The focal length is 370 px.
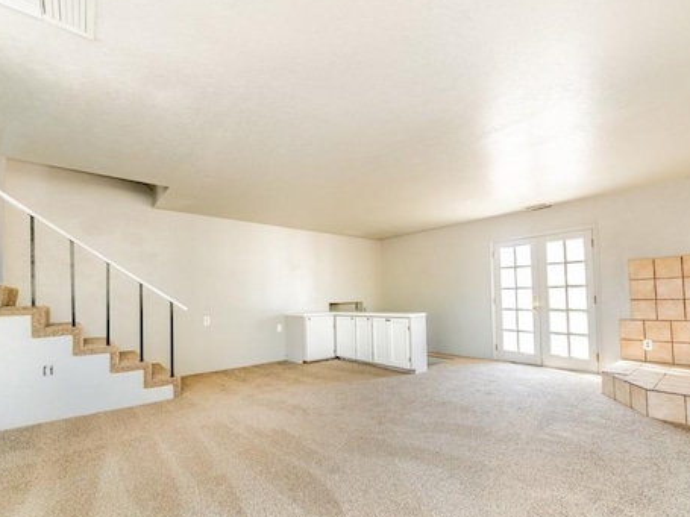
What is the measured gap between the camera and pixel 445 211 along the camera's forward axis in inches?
204

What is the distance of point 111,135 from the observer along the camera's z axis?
9.73ft

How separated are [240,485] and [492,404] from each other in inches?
92.9

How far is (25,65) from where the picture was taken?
2.16 meters

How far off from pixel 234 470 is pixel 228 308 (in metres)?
3.52

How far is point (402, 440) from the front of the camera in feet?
8.32

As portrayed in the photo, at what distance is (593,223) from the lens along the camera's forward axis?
14.6 ft

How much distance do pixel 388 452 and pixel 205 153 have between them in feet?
9.04

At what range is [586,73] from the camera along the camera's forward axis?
201 centimetres

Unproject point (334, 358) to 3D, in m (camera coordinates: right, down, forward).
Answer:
(-0.14, 1.65, 5.97)

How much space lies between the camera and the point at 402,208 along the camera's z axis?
498 centimetres

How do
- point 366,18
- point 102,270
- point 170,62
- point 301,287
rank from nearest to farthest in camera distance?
point 366,18, point 170,62, point 102,270, point 301,287

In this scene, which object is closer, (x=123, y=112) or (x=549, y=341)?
(x=123, y=112)

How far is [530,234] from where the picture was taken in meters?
5.11

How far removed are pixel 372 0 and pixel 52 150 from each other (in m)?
3.04

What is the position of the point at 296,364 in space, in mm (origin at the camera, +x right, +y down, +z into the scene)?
(-709, 1630, 5598)

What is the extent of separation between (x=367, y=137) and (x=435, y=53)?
101cm

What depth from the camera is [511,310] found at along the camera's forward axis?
5.30m

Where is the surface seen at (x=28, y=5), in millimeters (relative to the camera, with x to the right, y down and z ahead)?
(-1310, -1050, 1720)

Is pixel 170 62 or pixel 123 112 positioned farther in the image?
pixel 123 112

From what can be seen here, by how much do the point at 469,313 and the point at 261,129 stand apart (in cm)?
447

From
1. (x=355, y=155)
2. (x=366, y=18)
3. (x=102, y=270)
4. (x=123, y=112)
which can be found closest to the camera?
(x=366, y=18)

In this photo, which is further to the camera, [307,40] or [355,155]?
[355,155]
